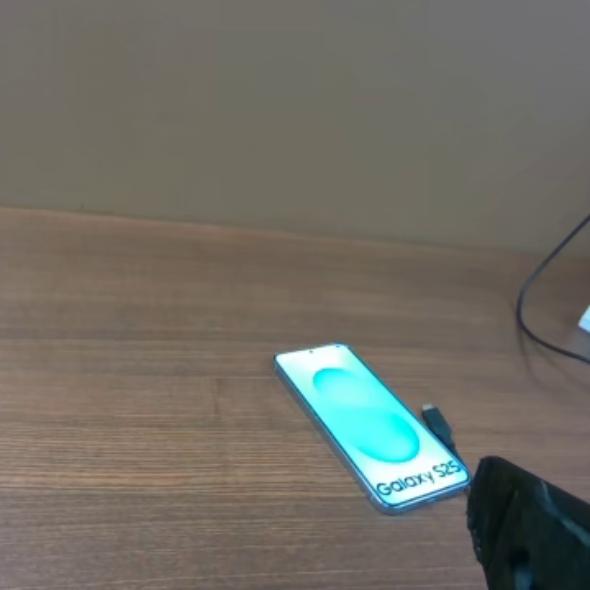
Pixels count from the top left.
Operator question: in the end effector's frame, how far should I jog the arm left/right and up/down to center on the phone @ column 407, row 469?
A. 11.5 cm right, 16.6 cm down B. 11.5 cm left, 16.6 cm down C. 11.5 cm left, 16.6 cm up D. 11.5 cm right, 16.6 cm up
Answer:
A
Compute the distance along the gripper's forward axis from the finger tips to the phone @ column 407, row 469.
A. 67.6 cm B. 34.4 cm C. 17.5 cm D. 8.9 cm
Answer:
C
